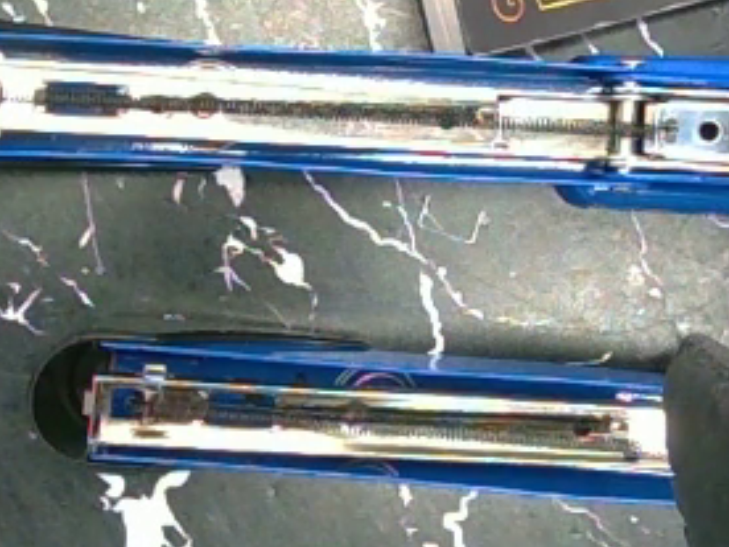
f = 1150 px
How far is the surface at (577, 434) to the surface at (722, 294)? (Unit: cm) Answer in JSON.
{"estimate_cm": 5.2}
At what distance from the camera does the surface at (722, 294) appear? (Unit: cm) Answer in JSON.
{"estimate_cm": 25.4}
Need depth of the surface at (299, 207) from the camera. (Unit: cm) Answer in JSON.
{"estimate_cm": 24.0}
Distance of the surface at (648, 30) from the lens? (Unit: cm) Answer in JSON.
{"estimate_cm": 24.5}
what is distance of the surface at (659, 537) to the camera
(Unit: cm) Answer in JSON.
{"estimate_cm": 25.9}
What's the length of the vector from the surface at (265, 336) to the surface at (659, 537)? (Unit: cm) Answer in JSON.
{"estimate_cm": 9.9}
